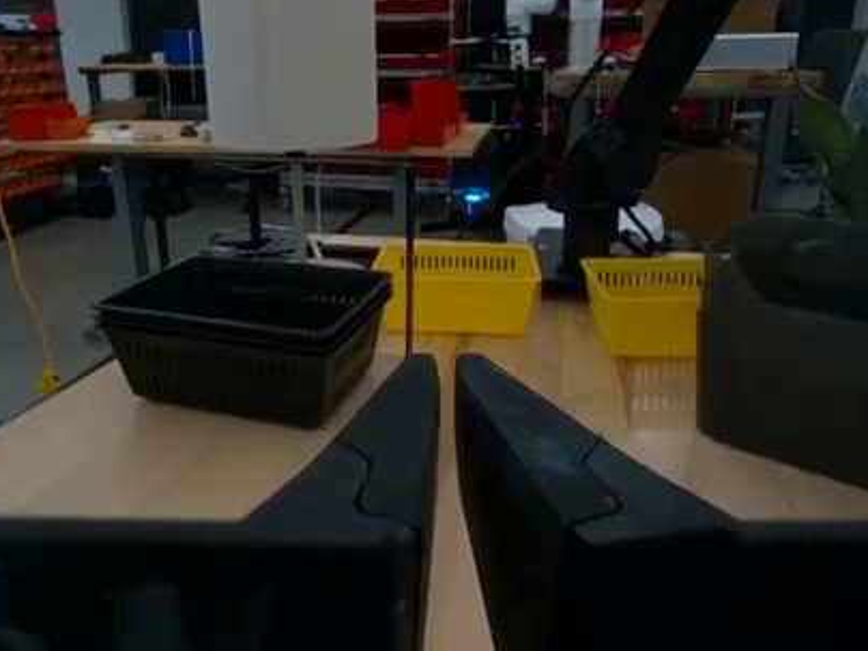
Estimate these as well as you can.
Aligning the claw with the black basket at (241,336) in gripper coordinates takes 0.110 meters left and 0.141 meters down.
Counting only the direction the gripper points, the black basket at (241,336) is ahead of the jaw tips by 0.318 meters.
